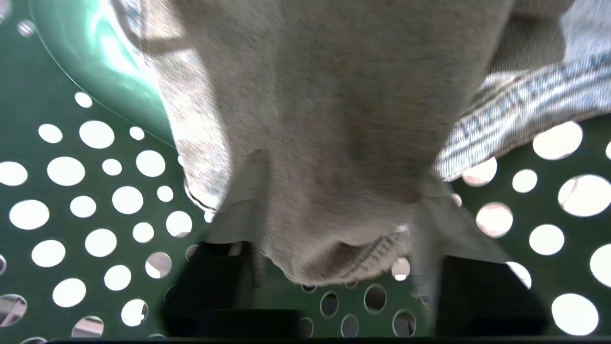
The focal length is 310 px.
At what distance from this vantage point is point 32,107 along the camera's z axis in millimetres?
176
